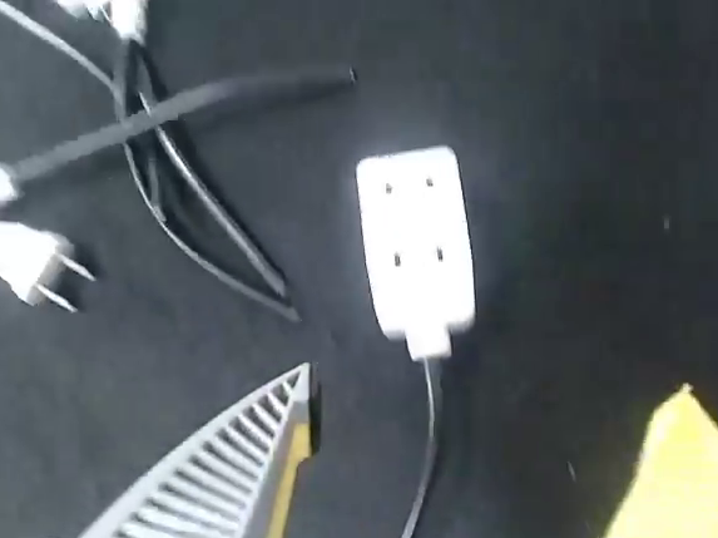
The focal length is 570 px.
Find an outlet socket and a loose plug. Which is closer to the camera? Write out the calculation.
Outlet socket: at (414, 240), depth ≈ 15.9 cm
Loose plug: at (30, 261), depth ≈ 20.2 cm
Compare the depths: 15.9 < 20.2
Closer to the camera: outlet socket
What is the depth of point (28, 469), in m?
0.200
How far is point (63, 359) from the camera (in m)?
0.204
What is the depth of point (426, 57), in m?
0.196
